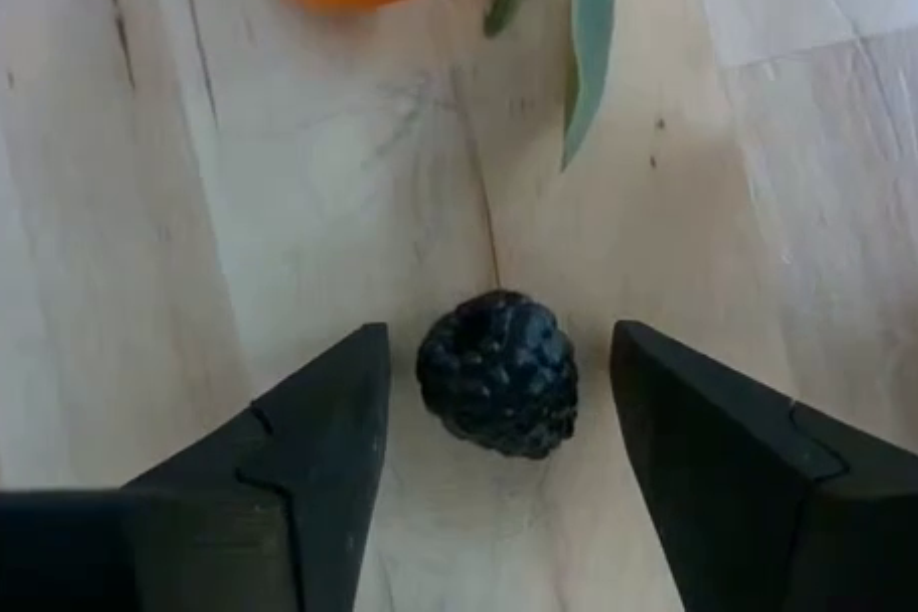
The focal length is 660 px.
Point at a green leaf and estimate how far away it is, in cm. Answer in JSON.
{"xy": [592, 29], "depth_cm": 10.9}
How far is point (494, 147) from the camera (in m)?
0.109
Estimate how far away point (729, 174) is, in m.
0.111
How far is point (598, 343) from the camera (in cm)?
11.0
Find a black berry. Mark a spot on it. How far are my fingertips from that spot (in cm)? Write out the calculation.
Where the fingertips would meet: at (518, 358), depth: about 10.9 cm
Black berry: at (498, 373), depth: about 9.0 cm
Forward = object depth - fingertip depth = 9.0 - 10.9 = -1.9 cm
Right of the fingertips: about -0.5 cm
Down from the fingertips: about -0.1 cm
Distance = sqrt(forward^2 + right^2 + down^2) = sqrt((-1.9)^2 + (-0.5)^2 + (-0.1)^2) = 2.0 cm
